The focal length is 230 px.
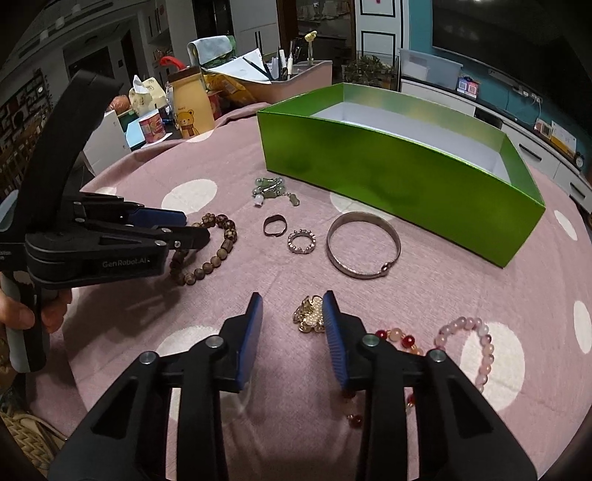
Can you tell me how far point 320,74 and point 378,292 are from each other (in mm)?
512

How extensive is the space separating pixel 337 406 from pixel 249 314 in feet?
0.241

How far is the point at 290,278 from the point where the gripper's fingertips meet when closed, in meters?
0.033

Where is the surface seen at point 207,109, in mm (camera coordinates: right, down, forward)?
(-159, -244, 353)

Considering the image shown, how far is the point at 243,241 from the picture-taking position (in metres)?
0.188

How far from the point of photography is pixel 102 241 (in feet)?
0.270

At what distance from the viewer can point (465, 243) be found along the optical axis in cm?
15.7

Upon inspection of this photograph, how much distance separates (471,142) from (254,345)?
0.372 metres

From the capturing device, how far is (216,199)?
23.0 centimetres

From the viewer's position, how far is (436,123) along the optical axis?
0.258m

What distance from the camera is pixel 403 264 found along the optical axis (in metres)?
0.159

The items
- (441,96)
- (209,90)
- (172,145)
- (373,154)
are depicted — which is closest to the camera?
(373,154)

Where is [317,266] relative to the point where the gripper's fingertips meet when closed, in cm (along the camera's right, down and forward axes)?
(1.7, -1.7, 3.6)

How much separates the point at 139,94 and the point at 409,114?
2.116 ft

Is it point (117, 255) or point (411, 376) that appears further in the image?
point (117, 255)

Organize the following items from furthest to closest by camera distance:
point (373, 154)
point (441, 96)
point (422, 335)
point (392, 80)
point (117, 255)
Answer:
point (392, 80)
point (441, 96)
point (373, 154)
point (422, 335)
point (117, 255)

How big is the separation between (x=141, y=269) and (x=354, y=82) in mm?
2109

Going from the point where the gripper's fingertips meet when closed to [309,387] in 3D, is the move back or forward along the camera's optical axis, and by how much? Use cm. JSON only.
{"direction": "back", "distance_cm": 2.0}

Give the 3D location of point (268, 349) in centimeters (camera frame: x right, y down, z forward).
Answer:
(-1.5, 6.6, 12.7)

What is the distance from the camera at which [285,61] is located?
15.88 inches

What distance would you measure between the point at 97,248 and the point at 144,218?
0.309ft

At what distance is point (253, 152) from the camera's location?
0.295 metres

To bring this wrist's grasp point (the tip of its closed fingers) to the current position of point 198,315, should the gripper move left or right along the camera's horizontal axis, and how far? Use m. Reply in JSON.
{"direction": "left", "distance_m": 0.067}

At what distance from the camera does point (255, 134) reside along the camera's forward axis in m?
0.342

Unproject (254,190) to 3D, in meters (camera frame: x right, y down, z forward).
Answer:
(-0.039, -0.050, 0.225)

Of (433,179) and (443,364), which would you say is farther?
(433,179)
